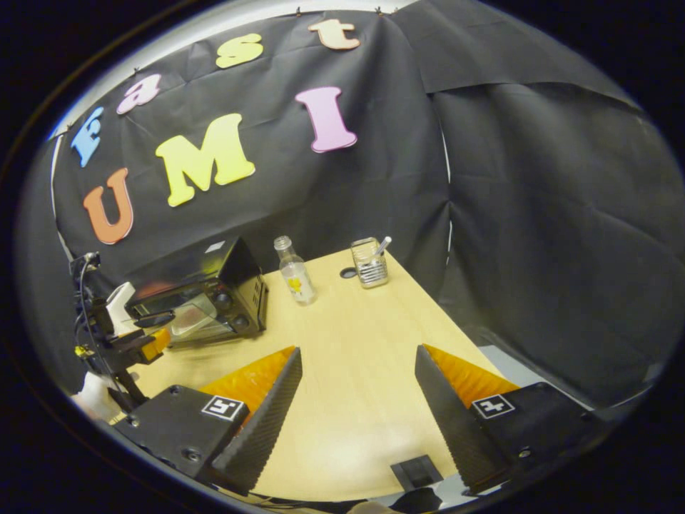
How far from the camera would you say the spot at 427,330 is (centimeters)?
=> about 40.1 cm
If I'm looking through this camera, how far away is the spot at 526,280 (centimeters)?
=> about 62.0 cm
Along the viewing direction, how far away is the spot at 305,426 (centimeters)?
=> about 26.4 cm
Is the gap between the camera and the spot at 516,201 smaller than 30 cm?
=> no
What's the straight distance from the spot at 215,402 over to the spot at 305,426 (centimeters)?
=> about 31.2 cm
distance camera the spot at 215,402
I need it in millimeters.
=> about 63 mm
